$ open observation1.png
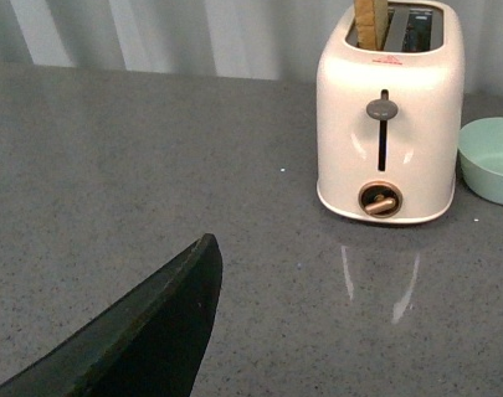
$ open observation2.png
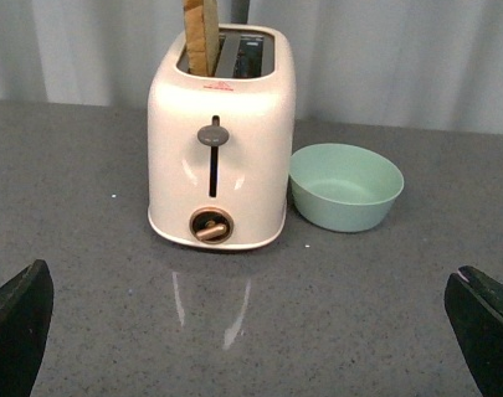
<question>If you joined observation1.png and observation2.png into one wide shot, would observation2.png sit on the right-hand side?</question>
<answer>yes</answer>
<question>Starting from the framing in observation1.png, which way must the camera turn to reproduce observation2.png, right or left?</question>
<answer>right</answer>
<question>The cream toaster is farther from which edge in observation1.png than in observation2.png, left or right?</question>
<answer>left</answer>
